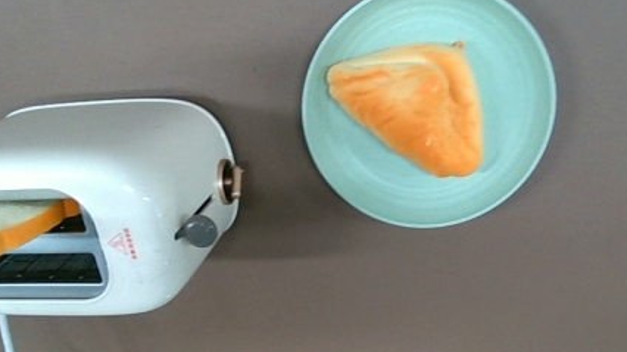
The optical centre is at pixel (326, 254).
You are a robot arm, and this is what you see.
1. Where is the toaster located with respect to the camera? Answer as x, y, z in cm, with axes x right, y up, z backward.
(-12.9, 5.9, -37.8)
